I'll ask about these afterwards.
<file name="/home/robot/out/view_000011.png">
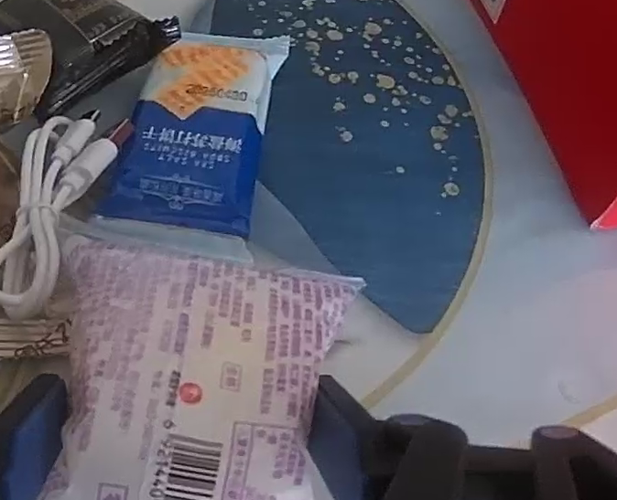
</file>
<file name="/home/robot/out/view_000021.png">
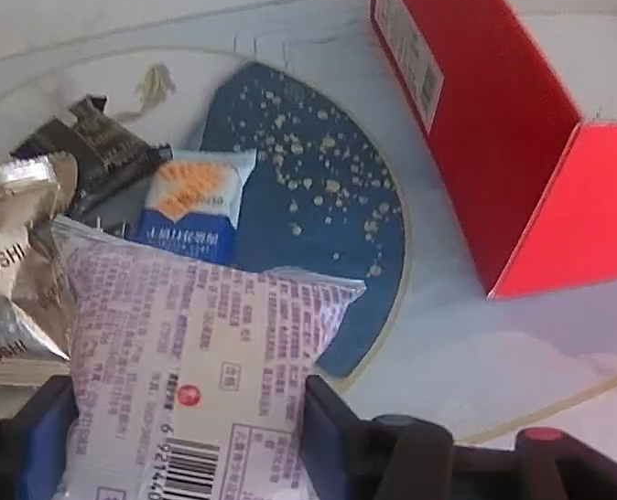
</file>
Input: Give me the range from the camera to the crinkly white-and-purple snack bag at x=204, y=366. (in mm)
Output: Close to 130 millimetres.
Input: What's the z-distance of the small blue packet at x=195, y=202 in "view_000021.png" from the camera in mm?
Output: 301 millimetres.
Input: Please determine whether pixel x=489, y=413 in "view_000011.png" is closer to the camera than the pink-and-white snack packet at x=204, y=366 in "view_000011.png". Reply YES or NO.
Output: NO
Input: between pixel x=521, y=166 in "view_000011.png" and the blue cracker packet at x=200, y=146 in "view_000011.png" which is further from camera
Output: Farther: pixel x=521, y=166 in "view_000011.png"
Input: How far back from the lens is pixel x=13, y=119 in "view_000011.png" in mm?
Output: About 189 millimetres.
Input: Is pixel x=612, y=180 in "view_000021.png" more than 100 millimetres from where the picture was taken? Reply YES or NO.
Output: YES
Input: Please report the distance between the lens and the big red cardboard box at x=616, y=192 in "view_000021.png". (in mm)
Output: It's 245 millimetres away.
